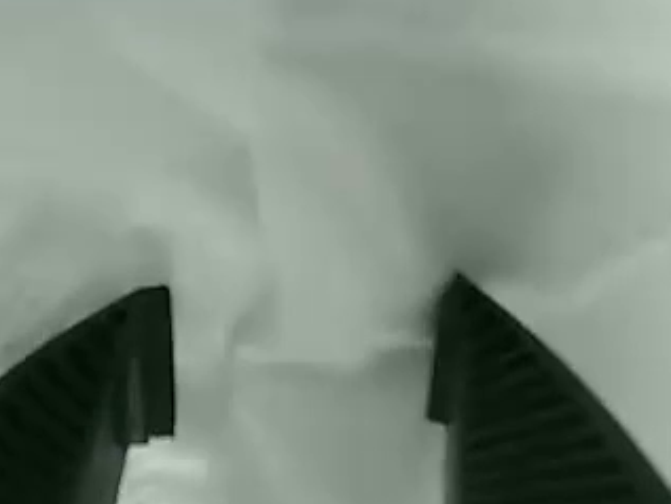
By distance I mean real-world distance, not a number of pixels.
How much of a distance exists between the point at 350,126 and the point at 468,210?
2.5cm

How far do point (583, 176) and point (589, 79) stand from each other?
1.6 centimetres

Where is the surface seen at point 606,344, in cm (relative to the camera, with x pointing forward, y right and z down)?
(16.6, 4.4, 1.5)

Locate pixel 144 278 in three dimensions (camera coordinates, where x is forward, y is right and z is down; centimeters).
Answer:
(15.1, -3.0, 0.4)

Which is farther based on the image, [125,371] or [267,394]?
[267,394]

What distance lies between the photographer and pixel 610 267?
0.530 feet

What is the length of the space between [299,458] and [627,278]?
2.44 inches

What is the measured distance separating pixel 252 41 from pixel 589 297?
0.230 feet

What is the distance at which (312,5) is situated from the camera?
0.440 ft

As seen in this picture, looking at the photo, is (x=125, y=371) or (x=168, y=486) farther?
(x=168, y=486)

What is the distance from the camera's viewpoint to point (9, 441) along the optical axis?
0.381 ft

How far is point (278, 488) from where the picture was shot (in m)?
0.171

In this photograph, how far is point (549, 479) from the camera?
0.114m

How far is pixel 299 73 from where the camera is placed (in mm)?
140

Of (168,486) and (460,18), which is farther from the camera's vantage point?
(168,486)

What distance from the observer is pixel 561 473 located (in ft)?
0.378

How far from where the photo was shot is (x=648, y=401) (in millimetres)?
170

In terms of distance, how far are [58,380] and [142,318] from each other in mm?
19

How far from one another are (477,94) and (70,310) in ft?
0.236

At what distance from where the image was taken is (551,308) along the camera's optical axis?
0.163 m

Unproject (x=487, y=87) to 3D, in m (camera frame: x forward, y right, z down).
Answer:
(0.145, 0.023, -0.025)
